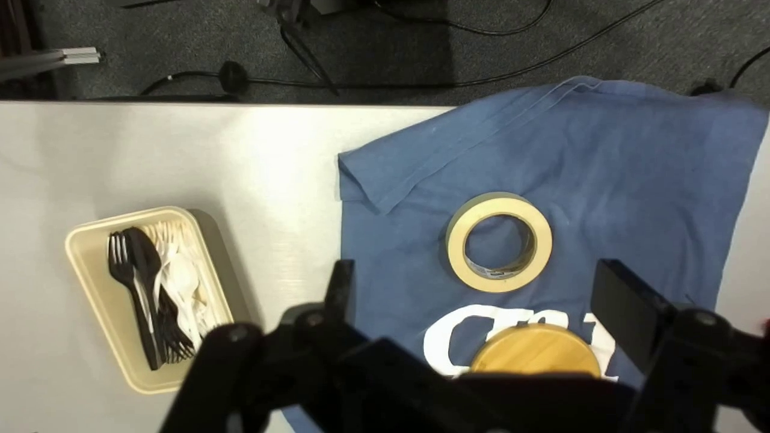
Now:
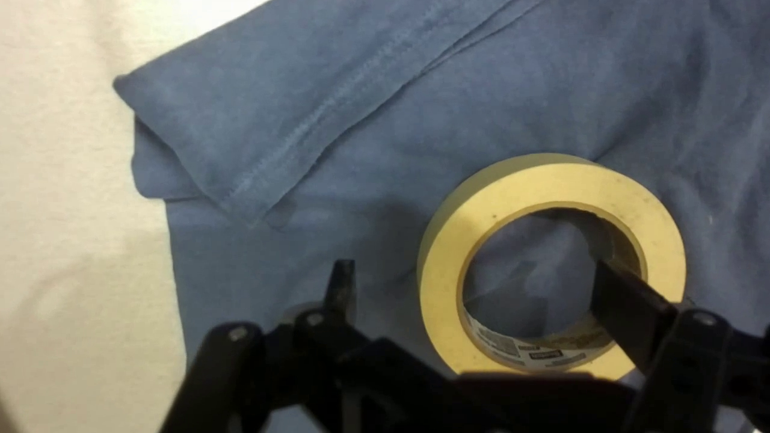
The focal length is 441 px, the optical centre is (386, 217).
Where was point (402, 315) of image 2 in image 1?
[438, 255]
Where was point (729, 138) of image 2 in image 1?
[574, 190]
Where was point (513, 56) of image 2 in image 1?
[491, 154]
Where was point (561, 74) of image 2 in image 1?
[509, 162]
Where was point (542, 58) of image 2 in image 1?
[502, 156]
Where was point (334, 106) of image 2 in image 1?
[421, 170]
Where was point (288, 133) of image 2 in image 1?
[403, 179]
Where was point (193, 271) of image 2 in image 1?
[351, 231]
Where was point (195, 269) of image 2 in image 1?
[352, 230]
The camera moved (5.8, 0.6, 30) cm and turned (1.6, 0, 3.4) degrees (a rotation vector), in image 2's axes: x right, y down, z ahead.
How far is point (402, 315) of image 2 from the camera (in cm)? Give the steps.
Same point in image 1: (438, 255)
Lens distortion: small
Corrected for the turn = (438, 255) rotated by (-1.6, 0, -3.4) degrees = (441, 264)
Disparity in y = 264 - 315 = -51 px
Pixels from centre = 264 - 217 = 47 px
Depth = (focal length * move down - pixels from centre * move ahead) / disparity = (441 * 0.6 - 47 * 30) / (-51) = (264.6 - 1410) / (-51) = -1145.4 / (-51) = 22.5 cm
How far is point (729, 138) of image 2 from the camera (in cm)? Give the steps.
Same point in image 1: (574, 190)
Lens distortion: small
Corrected for the turn = (574, 190) rotated by (-1.6, 0, -3.4) degrees = (572, 191)
Disparity in x = 572 - 729 = -157 px
Pixels from centre = 572 - 386 = 186 px
Depth = (focal length * move right - pixels from centre * move ahead) / disparity = (441 * 5.8 - 186 * 30) / (-157) = (2557.8 - 5580) / (-157) = -3022.2 / (-157) = 19.2 cm
